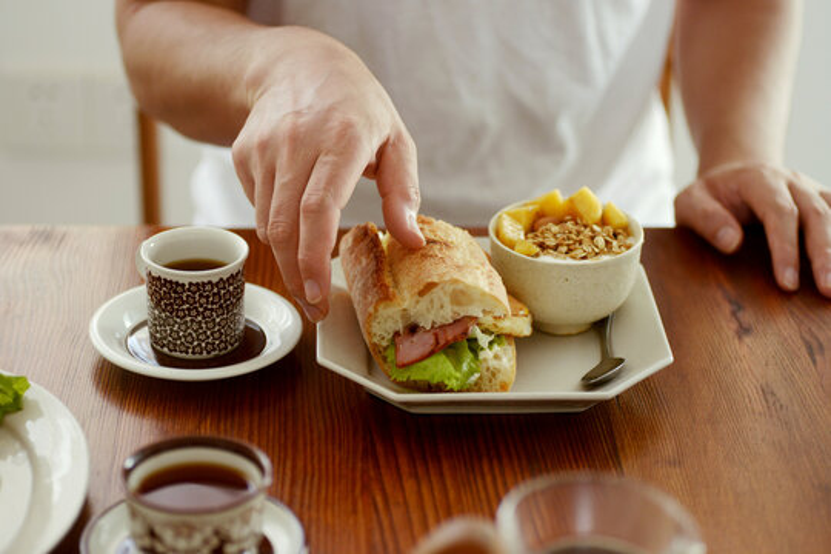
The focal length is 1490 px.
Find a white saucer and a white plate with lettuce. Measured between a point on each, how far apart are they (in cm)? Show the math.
White saucer: at (136, 316), depth ≈ 97.2 cm
White plate with lettuce: at (533, 360), depth ≈ 94.9 cm
Gap in the image plane ≈ 25.9 cm
Depth gap = 97.2 - 94.9 = 2.3 cm
Straight-line distance = √(gap in the image plane² + depth gap²) = √(25.9² + 2.3²) = 26.0 cm
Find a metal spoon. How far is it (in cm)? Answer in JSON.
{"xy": [605, 357], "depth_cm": 94.1}
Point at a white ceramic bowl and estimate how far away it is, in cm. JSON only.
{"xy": [567, 282], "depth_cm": 95.5}
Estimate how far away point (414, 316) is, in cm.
91.2
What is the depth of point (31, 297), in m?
1.001
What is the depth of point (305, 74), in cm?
95.8
